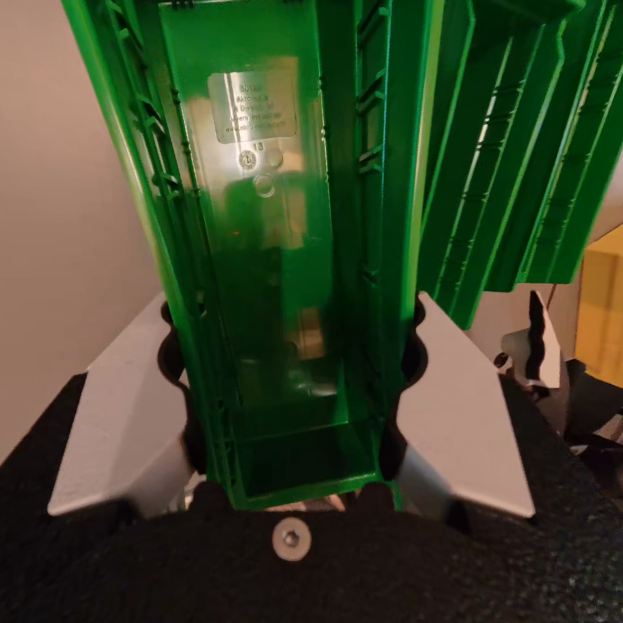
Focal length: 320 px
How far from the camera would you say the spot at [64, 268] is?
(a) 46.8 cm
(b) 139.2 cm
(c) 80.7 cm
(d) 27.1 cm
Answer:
(d) 27.1 cm
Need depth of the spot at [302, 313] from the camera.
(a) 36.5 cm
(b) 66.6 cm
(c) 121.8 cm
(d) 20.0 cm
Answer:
(d) 20.0 cm
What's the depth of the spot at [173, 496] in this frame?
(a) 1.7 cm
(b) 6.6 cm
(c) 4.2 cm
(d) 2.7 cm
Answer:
(b) 6.6 cm
